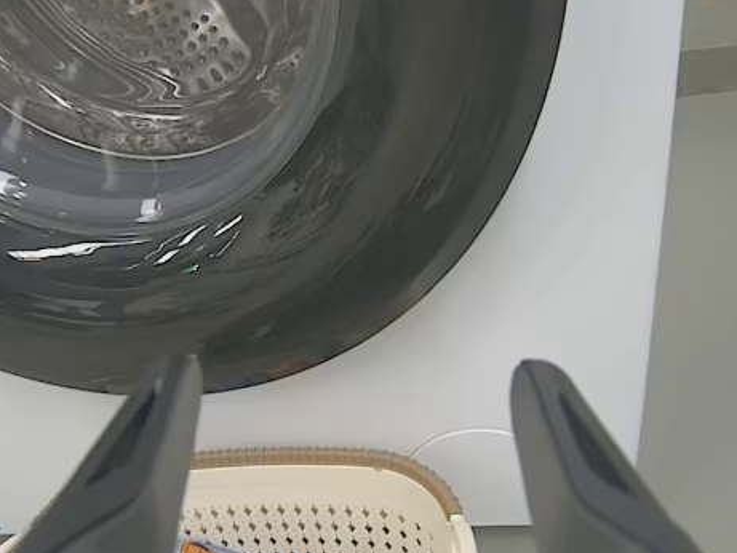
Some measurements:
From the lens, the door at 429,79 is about 33.8 centimetres away.
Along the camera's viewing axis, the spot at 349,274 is 39.2 centimetres out.
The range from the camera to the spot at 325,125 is 37.7 centimetres.
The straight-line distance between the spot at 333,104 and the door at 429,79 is 5.4 centimetres.
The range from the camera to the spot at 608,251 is 42.1 centimetres.
